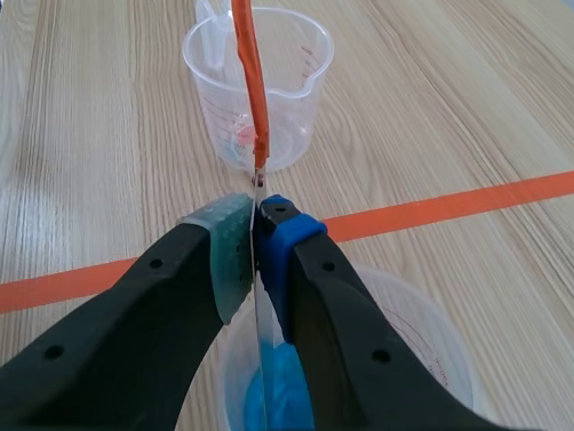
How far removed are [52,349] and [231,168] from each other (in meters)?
0.27

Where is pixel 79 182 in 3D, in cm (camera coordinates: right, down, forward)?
(-14.8, -2.4, 32.2)

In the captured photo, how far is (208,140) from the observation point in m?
0.35

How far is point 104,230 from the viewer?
298mm

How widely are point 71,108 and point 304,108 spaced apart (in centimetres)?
21.4

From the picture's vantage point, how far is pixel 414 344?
0.831 feet

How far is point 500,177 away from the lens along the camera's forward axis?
0.33 metres

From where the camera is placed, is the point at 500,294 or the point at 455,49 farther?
the point at 455,49

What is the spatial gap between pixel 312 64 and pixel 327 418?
0.878 feet

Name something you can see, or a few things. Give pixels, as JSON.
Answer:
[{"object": "blue solution", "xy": [278, 390]}, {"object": "plate", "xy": [258, 370]}]

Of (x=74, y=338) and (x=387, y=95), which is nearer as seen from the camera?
(x=74, y=338)

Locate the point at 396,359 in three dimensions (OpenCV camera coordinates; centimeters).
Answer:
(1.6, 2.1, 6.6)

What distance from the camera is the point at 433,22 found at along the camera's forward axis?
450mm

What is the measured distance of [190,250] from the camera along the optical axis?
0.09 m

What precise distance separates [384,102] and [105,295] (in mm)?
336

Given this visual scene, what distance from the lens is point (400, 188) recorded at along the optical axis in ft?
1.05

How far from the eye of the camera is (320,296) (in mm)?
81

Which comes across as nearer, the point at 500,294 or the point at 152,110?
the point at 500,294
